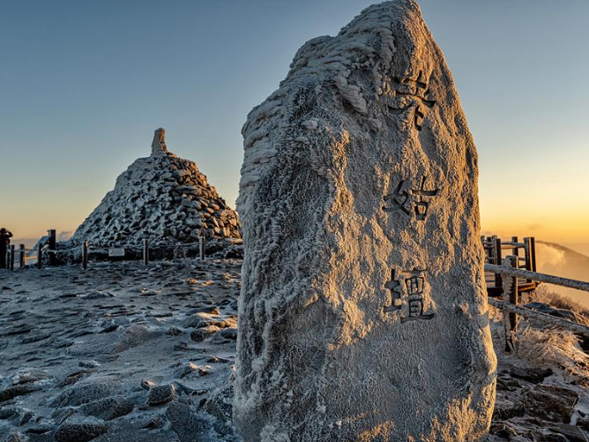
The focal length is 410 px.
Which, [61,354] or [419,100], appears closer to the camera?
[419,100]

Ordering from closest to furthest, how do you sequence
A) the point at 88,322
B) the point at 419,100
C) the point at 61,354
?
the point at 419,100 < the point at 61,354 < the point at 88,322

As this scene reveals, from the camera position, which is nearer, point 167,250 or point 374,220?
point 374,220

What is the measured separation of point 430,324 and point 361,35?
176cm

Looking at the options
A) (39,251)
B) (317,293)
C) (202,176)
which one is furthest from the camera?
(202,176)

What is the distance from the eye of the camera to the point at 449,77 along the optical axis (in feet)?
8.93

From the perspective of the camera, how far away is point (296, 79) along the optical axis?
91.5 inches

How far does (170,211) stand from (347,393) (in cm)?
1682

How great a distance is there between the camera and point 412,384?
229 cm

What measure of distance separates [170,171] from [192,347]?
16.1m

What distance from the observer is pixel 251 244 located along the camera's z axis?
2.13 m

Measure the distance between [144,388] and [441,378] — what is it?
7.43ft

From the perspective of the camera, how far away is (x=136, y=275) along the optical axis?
1167 cm

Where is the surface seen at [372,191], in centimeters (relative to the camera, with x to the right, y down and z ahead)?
(44, -16, 224)

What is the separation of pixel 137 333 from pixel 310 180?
3.74 metres

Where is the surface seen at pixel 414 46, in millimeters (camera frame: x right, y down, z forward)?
(740, -1071, 2455)

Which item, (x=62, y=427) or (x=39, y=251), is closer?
(x=62, y=427)

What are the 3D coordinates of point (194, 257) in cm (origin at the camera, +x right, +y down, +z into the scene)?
(-383, 139, 1599)

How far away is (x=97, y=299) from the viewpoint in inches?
311

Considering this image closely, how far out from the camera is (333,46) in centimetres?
243

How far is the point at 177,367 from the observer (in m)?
3.75

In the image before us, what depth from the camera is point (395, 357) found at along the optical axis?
2.25m

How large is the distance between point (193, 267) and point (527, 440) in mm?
11102
